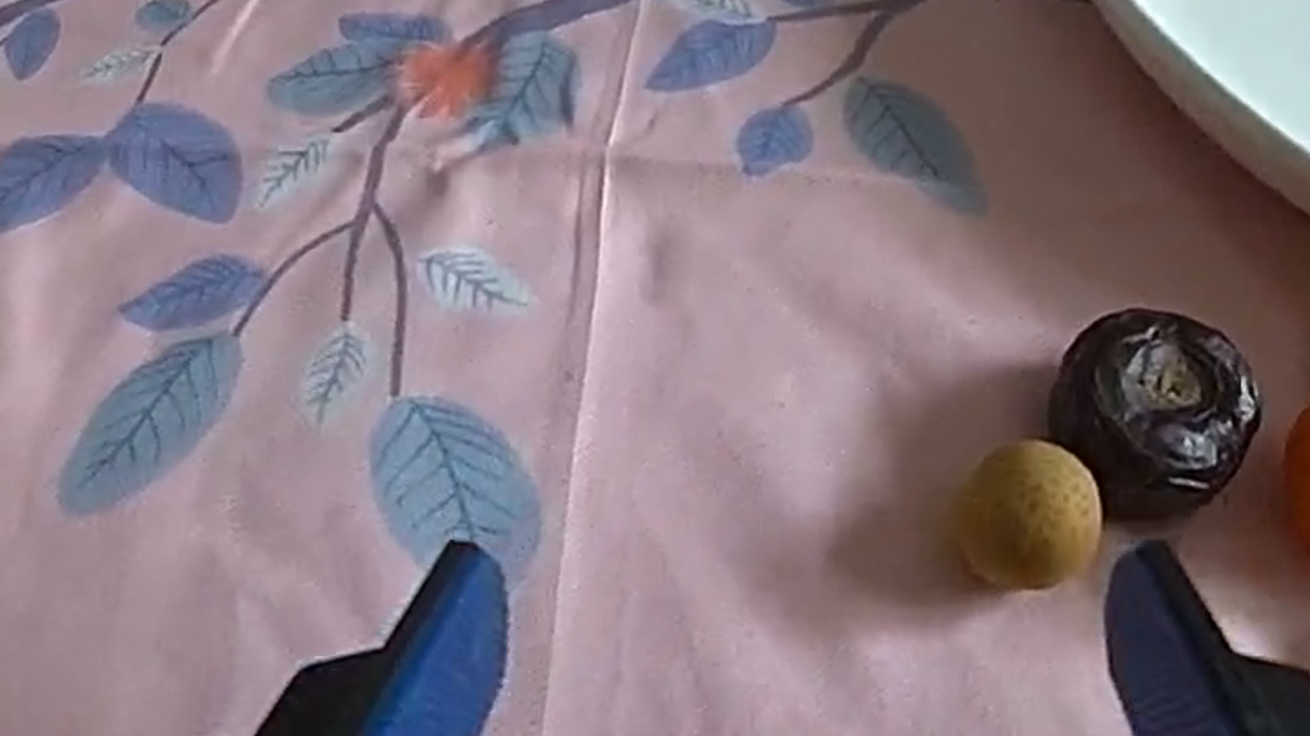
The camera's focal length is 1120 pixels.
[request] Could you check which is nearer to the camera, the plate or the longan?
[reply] longan
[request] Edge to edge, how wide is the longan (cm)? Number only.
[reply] 2.5
